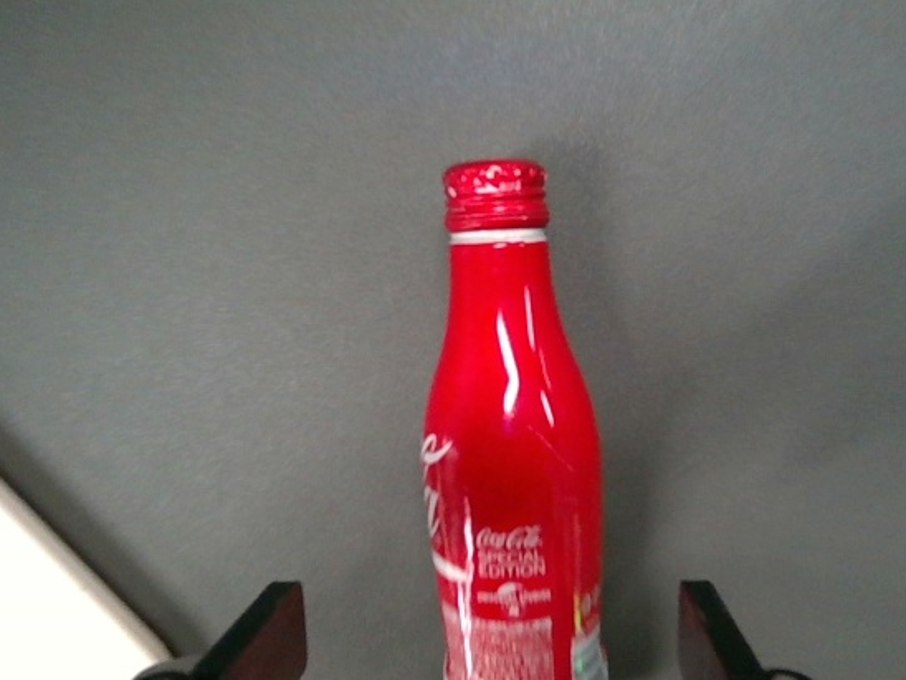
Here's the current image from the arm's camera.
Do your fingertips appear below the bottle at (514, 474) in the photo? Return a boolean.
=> True
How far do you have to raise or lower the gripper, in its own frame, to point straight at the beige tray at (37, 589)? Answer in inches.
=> Down 1.0 in
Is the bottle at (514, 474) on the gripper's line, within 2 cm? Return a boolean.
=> False
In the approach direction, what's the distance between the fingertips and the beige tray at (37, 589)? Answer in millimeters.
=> Roughly 53 mm
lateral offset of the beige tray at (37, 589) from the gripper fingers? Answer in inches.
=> Left 6.1 in
